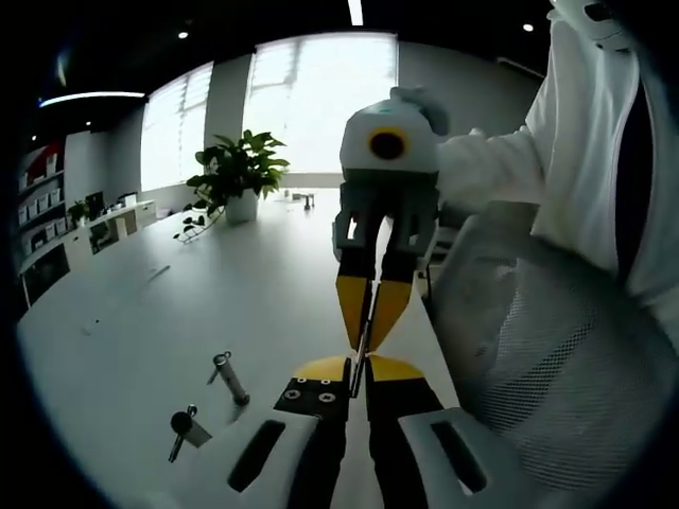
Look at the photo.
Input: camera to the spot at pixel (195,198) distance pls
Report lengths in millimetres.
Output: 2481 millimetres
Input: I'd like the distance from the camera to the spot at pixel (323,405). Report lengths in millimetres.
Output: 69 millimetres
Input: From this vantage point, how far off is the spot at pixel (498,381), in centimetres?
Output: 18.3 centimetres
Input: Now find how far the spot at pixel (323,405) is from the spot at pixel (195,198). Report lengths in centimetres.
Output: 338.0 centimetres
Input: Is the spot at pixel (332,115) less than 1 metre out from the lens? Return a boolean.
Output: False
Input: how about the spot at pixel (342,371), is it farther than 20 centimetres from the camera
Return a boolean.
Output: False
